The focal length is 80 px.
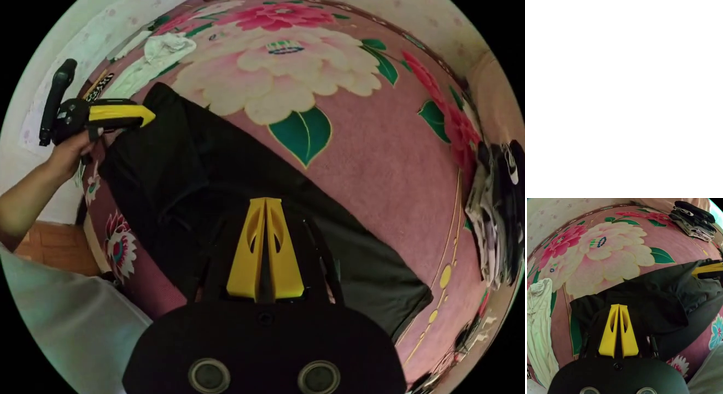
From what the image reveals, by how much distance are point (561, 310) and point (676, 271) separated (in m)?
0.446

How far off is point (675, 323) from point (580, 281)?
1.119 ft

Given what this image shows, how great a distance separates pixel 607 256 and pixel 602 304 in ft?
0.673

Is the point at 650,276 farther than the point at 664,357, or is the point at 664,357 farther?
the point at 650,276

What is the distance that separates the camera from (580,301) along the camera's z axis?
0.204 meters

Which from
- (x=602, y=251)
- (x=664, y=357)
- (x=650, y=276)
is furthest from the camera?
(x=602, y=251)

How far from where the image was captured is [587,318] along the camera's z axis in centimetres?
18.7

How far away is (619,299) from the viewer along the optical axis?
21.3cm

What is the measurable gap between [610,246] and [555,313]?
0.369m

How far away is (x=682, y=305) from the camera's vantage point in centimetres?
19.2

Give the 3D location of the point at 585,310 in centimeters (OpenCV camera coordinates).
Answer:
(-11.1, 4.0, 19.5)

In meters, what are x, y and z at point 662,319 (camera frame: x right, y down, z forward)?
(0.102, 0.060, 0.188)

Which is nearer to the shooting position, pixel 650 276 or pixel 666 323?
pixel 666 323

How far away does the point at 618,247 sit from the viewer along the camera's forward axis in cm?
31.4

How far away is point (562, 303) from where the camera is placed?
0.769ft

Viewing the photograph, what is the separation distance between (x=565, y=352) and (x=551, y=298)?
0.235 m

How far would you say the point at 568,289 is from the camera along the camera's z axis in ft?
0.833

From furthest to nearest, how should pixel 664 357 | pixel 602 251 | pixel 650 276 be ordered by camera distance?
pixel 602 251, pixel 650 276, pixel 664 357

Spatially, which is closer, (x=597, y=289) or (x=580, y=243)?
(x=597, y=289)

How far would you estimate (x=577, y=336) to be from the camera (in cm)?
19.0

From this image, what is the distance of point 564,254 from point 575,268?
20.7 centimetres

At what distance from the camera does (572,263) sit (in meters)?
0.307

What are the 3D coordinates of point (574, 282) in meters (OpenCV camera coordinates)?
(-0.195, -0.057, 0.262)
